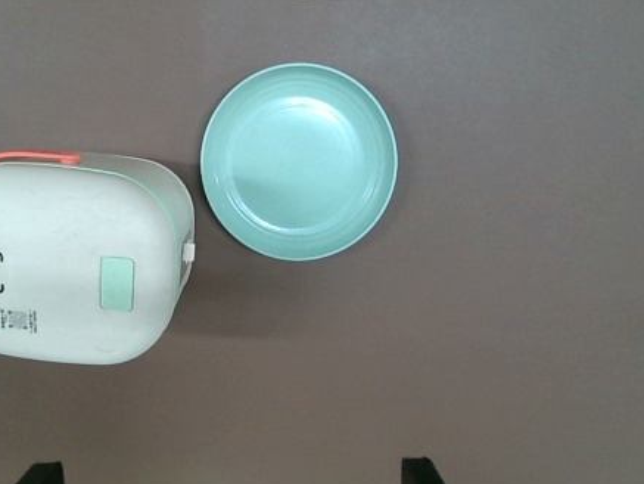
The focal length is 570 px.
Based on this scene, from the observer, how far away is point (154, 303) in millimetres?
444

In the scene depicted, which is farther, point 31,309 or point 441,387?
point 441,387

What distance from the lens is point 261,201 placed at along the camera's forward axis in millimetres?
602

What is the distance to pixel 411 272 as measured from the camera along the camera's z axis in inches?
25.13

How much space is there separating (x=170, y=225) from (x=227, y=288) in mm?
194

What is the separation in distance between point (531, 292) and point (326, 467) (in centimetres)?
31.8

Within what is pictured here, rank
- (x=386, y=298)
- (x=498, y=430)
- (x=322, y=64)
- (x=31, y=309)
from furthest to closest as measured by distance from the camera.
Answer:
(x=498, y=430) > (x=386, y=298) > (x=322, y=64) > (x=31, y=309)

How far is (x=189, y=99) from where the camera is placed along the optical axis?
1.899ft

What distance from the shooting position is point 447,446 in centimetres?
69.4

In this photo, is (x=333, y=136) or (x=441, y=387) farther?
(x=441, y=387)

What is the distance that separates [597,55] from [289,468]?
570 millimetres

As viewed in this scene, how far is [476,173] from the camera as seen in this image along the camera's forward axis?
61.6cm

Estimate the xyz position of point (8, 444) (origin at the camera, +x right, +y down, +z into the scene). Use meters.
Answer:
(-0.387, 0.250, 0.660)

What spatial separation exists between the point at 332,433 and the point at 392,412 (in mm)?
77

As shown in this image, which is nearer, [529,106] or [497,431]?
[529,106]

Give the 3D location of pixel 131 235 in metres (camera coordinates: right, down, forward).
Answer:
(-0.145, -0.005, 0.424)

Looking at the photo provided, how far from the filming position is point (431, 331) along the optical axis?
656mm

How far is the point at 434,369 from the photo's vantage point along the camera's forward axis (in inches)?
26.30

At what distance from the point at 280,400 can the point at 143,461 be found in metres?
0.19

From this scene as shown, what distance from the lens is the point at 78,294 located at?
428 millimetres

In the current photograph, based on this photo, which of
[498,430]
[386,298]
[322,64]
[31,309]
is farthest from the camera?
[498,430]

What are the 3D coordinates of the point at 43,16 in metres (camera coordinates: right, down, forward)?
(-0.279, -0.226, 0.551)

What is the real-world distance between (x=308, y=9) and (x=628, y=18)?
31.6 centimetres
